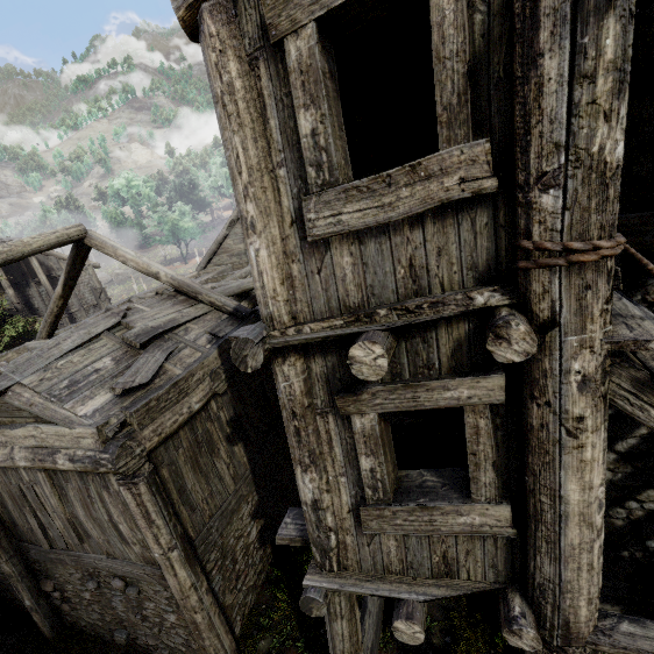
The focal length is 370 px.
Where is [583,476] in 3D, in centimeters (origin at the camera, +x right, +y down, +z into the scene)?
(183, 107, 264)

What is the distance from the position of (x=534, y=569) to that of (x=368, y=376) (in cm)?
227

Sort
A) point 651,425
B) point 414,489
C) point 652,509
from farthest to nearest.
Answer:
point 652,509, point 414,489, point 651,425

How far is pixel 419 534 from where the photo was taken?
3.45m

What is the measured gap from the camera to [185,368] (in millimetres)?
7575

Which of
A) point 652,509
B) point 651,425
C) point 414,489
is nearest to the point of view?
point 651,425

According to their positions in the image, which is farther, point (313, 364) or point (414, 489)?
point (414, 489)

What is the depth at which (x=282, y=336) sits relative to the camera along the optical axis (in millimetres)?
3184

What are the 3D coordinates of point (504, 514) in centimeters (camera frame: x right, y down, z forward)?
(152, 161, 314)

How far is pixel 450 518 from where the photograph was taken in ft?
10.8

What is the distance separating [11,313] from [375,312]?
29578 mm

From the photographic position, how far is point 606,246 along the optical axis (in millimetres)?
2168

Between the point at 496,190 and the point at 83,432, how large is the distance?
6571mm

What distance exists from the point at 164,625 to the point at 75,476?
3.61 meters

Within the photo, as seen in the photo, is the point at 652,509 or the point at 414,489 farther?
the point at 652,509

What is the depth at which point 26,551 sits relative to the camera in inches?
312

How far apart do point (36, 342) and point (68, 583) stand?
804 cm

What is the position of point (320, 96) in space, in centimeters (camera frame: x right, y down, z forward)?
(-4, -155, 258)

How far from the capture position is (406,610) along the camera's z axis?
3.43 m

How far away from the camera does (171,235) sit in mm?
62137

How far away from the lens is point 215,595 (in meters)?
7.18

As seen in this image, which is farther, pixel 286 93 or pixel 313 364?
pixel 313 364

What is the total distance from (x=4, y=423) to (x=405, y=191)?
26.5 ft
